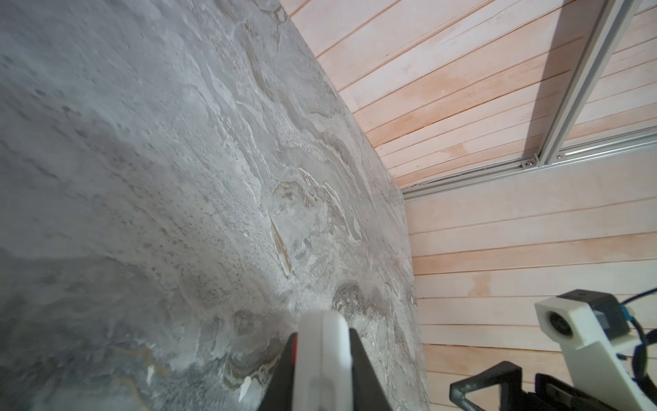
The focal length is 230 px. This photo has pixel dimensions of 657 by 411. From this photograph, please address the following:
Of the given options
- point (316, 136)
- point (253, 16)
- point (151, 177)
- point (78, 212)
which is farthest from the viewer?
point (316, 136)

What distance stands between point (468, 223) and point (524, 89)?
1.193ft

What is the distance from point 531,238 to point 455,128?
14.21 inches

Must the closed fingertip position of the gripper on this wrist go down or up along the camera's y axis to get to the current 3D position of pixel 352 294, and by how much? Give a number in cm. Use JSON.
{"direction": "down", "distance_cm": 5.2}

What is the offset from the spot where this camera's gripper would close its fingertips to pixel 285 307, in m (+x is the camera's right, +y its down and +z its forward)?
(-0.030, 0.025, 0.102)

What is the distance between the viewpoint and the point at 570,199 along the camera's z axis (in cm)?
60.3

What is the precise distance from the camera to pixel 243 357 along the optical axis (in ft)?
0.504

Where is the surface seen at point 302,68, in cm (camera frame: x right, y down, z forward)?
(-2.5, -17.6, 30.2)

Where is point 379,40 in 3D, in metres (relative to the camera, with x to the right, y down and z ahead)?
(0.093, -0.256, 0.368)

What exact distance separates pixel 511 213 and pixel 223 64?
0.793 metres

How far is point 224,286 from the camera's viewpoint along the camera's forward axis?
0.151 meters

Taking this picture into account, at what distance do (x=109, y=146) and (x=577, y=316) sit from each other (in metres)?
0.336

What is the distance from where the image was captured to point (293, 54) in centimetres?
28.8

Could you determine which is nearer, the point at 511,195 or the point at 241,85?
the point at 241,85

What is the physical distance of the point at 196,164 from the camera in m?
0.150

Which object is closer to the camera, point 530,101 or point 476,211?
point 530,101

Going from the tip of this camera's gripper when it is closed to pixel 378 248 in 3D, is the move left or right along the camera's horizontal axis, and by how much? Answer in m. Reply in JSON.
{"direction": "right", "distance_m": 0.110}

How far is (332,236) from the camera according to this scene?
0.288 metres

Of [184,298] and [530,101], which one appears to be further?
[530,101]

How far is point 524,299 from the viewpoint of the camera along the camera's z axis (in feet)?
1.971

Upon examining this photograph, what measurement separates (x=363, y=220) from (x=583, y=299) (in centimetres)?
25.9

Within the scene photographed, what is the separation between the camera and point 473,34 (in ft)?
1.202

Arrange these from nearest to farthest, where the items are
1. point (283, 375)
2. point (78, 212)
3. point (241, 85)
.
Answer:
point (283, 375) < point (78, 212) < point (241, 85)

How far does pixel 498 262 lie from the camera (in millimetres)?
647

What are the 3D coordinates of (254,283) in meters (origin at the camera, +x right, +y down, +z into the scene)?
(-0.050, 0.050, 0.172)

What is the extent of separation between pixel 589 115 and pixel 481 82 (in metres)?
0.297

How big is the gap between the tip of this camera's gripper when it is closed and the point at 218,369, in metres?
0.084
